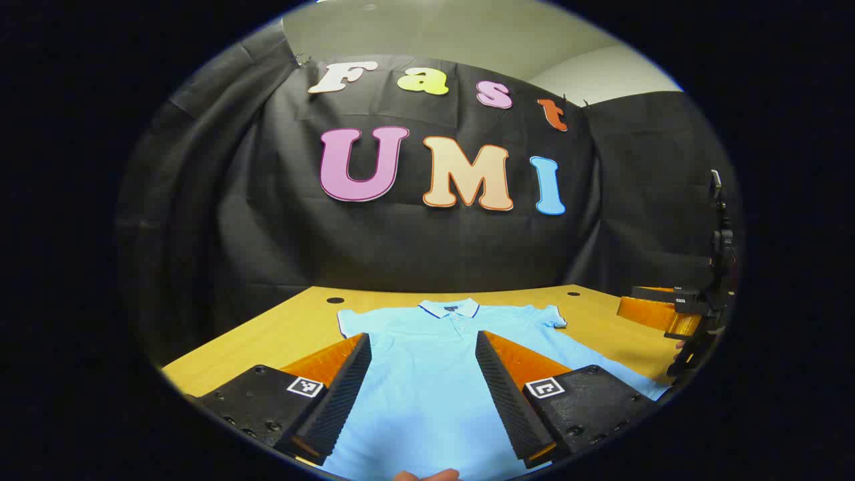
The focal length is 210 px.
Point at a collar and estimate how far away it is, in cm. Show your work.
Position in the image: (467, 306)
Edge pixels: (420, 307), (479, 307)
Apparent size = 479 - 420 = 59 px
True size: about 15.1 cm
Distance = focal length * true size / apparent size = 210 * 15.1 / 59 = 53.7 cm
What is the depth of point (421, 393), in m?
0.207
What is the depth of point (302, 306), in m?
0.451
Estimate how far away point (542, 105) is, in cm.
68.6
